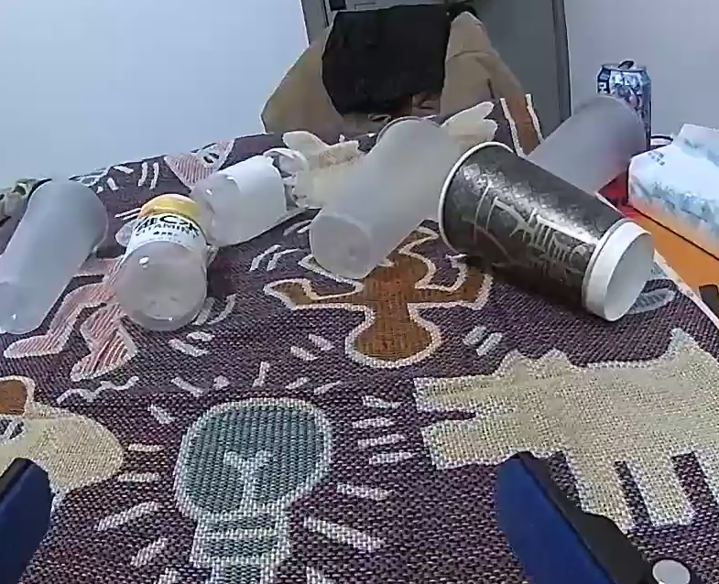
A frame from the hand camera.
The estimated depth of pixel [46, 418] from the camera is 12.0 inches.
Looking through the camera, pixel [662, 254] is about 16.5 inches away.
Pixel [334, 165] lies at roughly 26.0 inches from the camera.
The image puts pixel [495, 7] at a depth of 67.9 inches.
